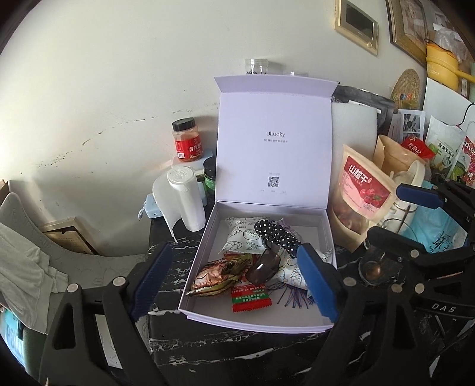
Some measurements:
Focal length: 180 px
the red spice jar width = 0.068 meters.
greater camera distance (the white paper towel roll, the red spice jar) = The red spice jar.
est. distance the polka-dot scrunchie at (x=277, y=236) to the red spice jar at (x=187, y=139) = 0.323 meters.
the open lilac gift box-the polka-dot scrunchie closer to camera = The polka-dot scrunchie.
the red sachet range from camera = 0.243 meters.
